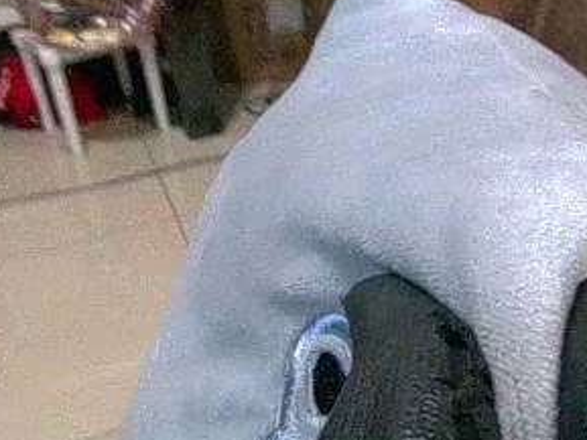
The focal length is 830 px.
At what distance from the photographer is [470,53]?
15.5 cm

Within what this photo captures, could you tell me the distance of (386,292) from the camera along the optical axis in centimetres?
9.0

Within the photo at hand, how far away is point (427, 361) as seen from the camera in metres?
0.07

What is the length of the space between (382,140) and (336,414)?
5.7cm

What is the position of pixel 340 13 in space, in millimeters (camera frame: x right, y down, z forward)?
(14, -60, 239)

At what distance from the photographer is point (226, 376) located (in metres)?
0.14

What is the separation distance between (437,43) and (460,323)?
0.337ft

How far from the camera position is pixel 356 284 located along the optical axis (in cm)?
10.1

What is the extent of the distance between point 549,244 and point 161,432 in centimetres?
9.3

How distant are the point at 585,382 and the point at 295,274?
59 millimetres

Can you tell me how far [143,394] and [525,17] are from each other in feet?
2.21

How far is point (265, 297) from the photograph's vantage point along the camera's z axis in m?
0.13

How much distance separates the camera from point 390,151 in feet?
0.37

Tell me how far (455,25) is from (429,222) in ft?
0.34

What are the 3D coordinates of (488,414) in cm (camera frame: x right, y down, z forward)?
(1.6, 1.6, 6.7)

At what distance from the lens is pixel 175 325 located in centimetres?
15.7

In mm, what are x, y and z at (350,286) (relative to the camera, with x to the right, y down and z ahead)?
(7, 8, 103)

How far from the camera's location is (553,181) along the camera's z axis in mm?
86
